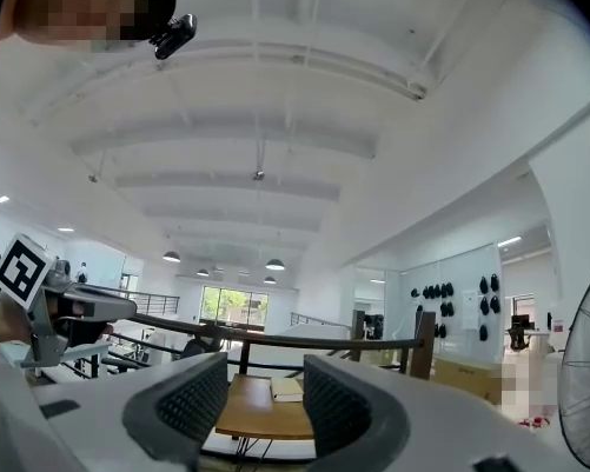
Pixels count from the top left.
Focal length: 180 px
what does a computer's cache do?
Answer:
It keeps frequently used data close at hand so it can be accessed faster.
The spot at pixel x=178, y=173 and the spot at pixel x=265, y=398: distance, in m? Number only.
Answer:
4.12
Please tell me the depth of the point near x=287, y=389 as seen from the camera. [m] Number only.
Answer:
0.76
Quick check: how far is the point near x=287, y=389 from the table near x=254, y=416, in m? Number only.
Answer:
0.28
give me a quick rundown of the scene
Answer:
It's a bright, white indoor space with a high curved ceiling, hanging dome lamps and a window showing greenery at the far end. A gripper with two dark textured jaws points at a small wooden table by a dark railing. Black items hang on a white wall to the right, and part of a person's blurred face shows at the top left.
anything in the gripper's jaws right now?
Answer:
No, the jaws are open and not holding anything.
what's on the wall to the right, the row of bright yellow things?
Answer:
They're black, not yellow.
